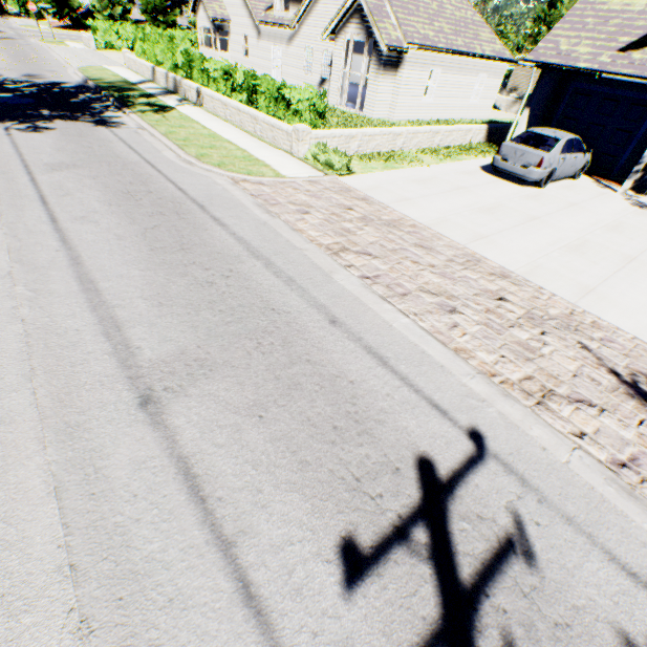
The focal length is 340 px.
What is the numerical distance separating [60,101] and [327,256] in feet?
49.4

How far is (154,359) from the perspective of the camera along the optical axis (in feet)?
13.7

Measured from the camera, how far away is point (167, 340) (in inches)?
175

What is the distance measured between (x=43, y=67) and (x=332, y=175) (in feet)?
68.5

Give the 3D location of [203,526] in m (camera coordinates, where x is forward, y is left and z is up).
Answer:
(2.86, 1.02, -1.74)

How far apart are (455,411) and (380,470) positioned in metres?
1.30

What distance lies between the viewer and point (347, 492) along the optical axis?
126 inches

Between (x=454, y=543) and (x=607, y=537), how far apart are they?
1534 mm

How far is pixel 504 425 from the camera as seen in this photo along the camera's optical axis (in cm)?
400

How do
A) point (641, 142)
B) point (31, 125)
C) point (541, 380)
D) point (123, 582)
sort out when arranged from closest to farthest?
point (123, 582)
point (541, 380)
point (31, 125)
point (641, 142)

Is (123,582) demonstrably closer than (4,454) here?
Yes

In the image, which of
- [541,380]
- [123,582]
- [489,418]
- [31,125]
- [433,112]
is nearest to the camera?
[123,582]

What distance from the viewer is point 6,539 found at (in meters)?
2.64

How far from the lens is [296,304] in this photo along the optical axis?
5.33 metres

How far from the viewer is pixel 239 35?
92.4ft

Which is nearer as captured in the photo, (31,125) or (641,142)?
(31,125)

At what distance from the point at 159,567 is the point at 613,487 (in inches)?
176

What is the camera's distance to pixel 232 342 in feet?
14.9

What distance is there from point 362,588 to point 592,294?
7.03m

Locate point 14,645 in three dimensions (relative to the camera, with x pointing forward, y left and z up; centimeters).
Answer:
(222, 205, -213)

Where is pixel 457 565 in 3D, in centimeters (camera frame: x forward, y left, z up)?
(285, -114, -207)

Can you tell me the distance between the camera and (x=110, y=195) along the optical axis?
753 cm

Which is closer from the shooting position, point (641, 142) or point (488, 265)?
point (488, 265)
